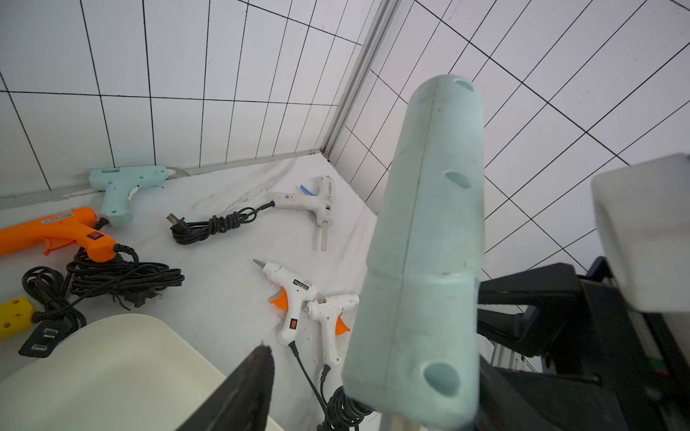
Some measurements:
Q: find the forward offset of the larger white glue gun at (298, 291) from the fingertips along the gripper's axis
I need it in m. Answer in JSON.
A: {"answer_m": 0.26}
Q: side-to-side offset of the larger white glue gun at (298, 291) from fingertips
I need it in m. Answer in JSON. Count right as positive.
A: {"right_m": -0.10}
